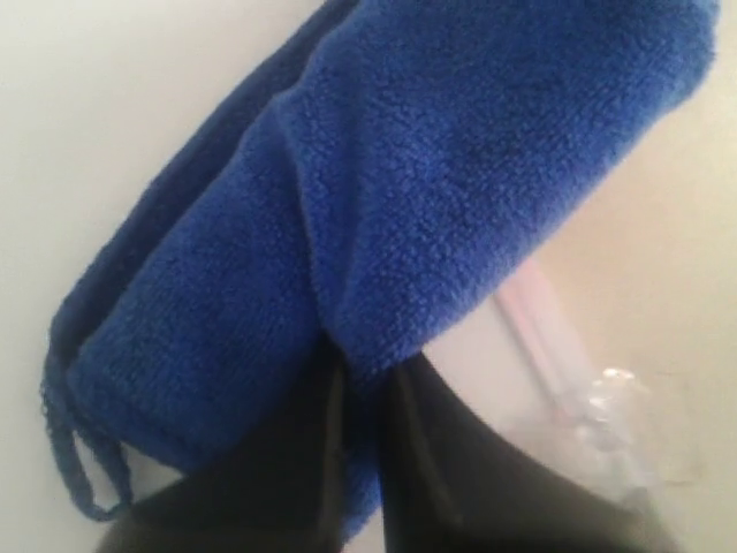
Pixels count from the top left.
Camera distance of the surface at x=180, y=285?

Maybe 4.7 inches.

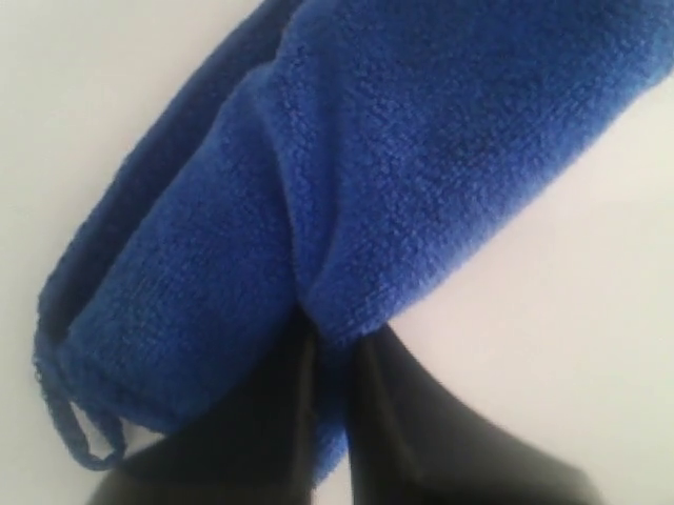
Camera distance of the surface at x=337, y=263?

Maybe 4.1 inches.

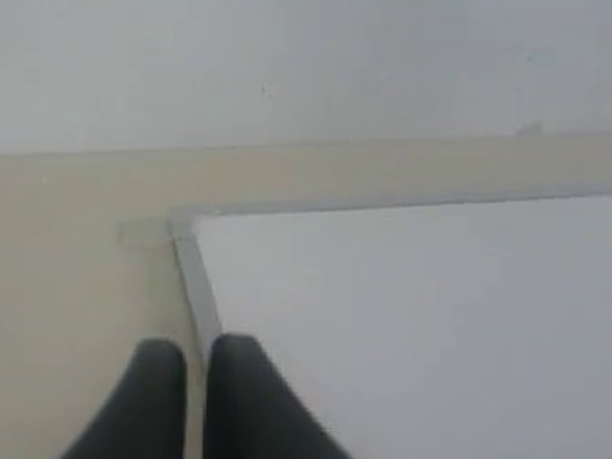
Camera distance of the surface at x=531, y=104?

Maybe 29.5 inches.

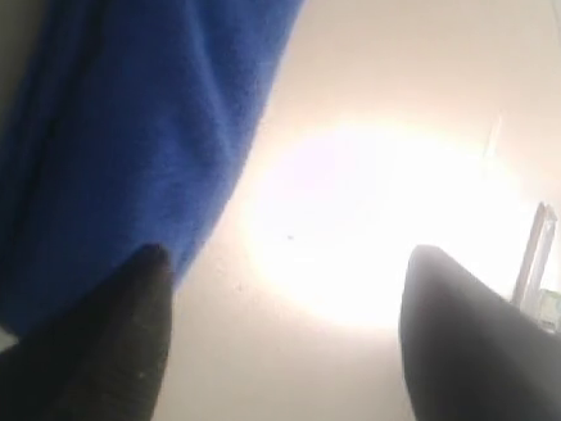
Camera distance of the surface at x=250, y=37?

Maybe 6.4 inches.

